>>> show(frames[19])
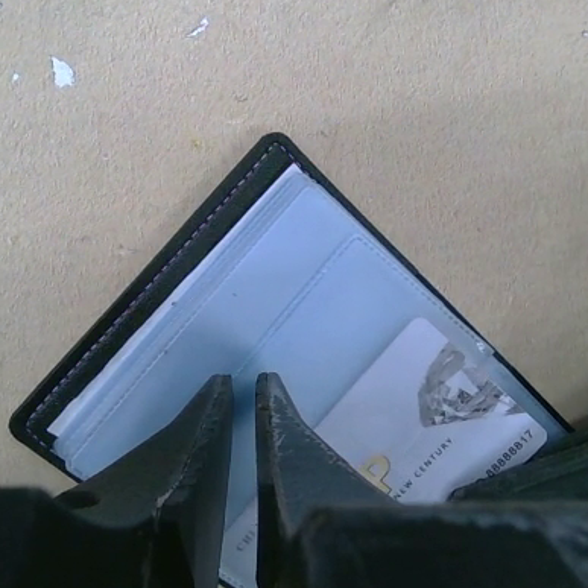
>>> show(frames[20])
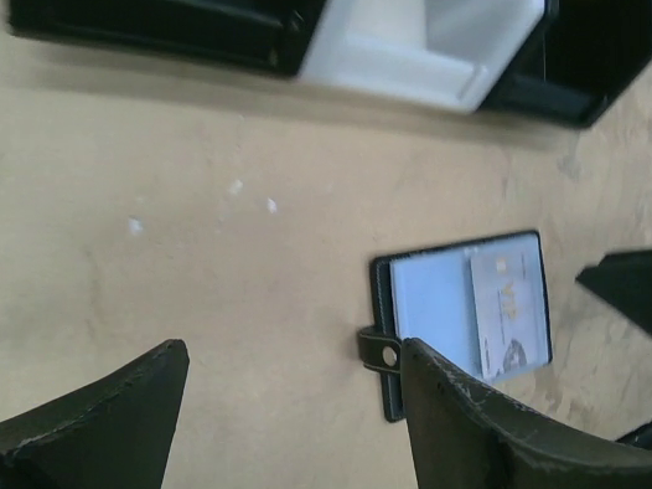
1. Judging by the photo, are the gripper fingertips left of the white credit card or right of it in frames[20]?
Left
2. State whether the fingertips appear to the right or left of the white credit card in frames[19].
Left
